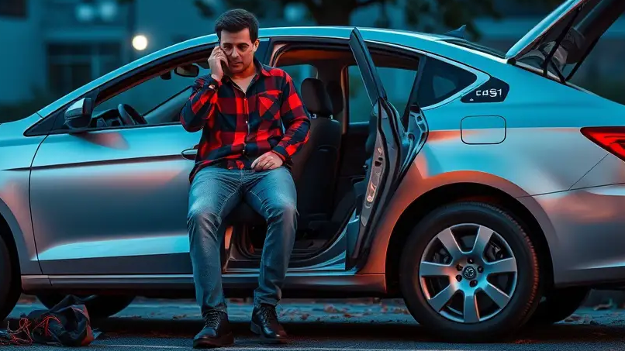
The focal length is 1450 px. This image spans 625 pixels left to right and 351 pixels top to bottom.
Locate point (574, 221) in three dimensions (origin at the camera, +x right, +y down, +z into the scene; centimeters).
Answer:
(131, 23, 731)

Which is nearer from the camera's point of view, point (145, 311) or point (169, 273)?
point (169, 273)

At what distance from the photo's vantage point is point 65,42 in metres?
53.7

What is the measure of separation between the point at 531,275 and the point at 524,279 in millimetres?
40

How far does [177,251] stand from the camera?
7.76 m

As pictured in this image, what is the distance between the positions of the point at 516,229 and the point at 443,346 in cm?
70

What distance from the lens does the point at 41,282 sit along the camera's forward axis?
799 centimetres

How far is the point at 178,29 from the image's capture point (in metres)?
46.5

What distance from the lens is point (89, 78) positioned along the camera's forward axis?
1932 inches

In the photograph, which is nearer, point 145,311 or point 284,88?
point 284,88

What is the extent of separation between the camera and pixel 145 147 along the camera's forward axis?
25.7 ft

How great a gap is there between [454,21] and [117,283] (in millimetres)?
12966

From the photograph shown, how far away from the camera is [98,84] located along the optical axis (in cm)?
813

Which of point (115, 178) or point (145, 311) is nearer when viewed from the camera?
point (115, 178)

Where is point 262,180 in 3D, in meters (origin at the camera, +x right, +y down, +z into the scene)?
(-0.26, 0.03, 7.65)

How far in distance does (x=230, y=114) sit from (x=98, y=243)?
1025mm

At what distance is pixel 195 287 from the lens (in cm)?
753

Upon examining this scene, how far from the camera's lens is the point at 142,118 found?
8.14 meters

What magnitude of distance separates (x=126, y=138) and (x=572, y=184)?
2.40 metres

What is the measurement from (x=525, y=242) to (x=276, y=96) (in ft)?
4.98

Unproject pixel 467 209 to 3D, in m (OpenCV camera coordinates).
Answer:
(0.79, 0.17, 7.45)
